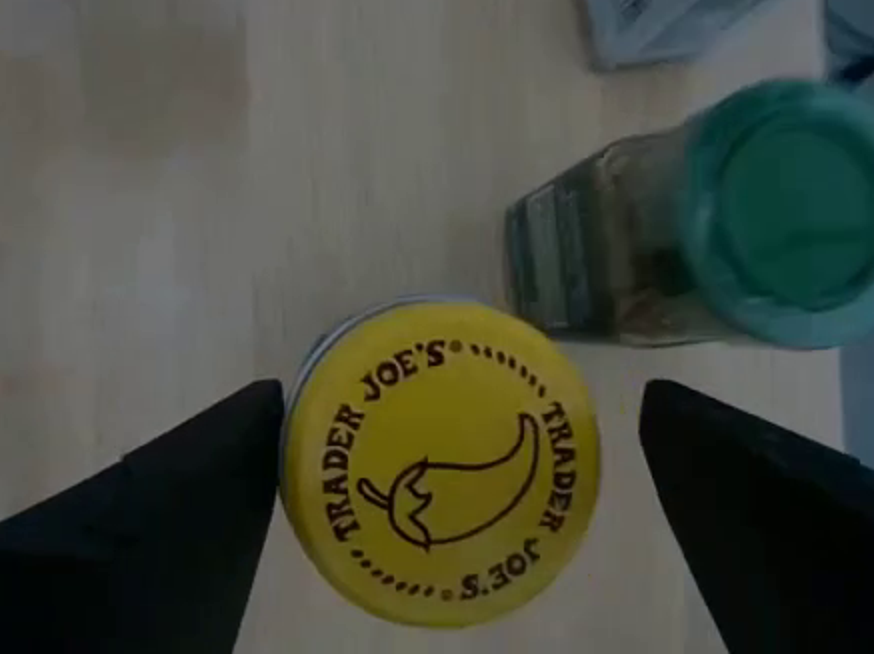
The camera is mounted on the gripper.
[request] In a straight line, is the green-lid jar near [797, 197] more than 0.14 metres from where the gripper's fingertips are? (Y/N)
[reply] N
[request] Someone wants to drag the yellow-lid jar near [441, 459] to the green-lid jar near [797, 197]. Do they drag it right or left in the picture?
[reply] right
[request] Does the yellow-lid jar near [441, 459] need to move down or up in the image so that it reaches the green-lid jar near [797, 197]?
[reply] up
